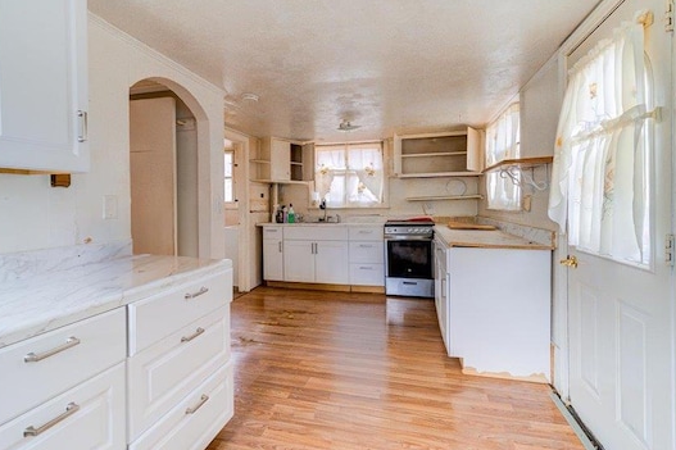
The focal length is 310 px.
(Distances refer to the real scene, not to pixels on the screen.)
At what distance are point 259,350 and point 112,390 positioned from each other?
1666 millimetres

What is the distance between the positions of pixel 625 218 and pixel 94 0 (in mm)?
2513

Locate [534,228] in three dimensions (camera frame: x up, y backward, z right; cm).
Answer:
(-2, -233, 144)

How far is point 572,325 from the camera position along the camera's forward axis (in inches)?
74.1

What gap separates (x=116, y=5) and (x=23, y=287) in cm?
131

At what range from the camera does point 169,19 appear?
60.9 inches

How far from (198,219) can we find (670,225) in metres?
2.80

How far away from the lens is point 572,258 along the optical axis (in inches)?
71.6

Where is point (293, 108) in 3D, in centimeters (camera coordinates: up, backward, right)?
(119, -310, -46)

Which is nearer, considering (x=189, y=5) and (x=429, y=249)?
(x=189, y=5)

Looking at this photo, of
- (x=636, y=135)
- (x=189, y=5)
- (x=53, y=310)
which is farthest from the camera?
(x=189, y=5)

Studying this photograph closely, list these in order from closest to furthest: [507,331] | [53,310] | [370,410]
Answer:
[53,310] → [370,410] → [507,331]

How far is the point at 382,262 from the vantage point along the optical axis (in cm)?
425

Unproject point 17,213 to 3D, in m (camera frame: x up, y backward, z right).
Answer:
(0.05, -1.29, -1.34)

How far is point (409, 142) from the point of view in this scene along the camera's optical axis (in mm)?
4539

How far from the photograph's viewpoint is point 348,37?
1.73m

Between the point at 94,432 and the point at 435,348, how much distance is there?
233 centimetres

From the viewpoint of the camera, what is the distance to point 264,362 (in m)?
2.43

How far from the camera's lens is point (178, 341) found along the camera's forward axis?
4.28 ft

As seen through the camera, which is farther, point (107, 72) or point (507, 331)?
point (507, 331)

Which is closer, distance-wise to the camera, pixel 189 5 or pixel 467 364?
pixel 189 5

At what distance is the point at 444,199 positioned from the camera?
14.8 feet

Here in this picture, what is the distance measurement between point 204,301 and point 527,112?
105 inches
